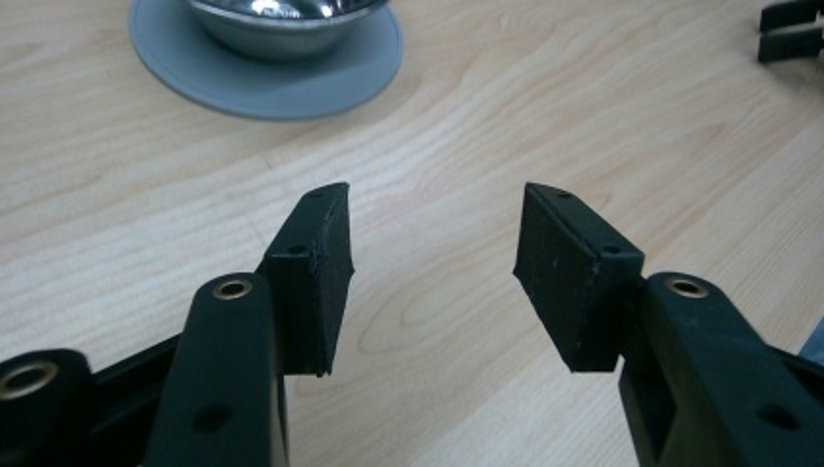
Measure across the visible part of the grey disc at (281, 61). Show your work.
Actual span ≈ 14.4 cm
Endpoints: (141, 57), (399, 66)
Span in pixels = √((399 - 141)² + (66 - 57)²) = 258 px
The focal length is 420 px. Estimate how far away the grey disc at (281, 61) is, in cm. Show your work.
Distance = focal length · actual span / span in pixels = 420 · 14.4 / 258 = 23.4 cm
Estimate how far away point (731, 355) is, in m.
0.06
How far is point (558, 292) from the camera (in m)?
0.09
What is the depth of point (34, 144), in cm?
18.9
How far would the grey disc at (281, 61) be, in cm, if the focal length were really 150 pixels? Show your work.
Distance = focal length · actual span / span in pixels = 150 · 14.4 / 258 = 8.4 cm
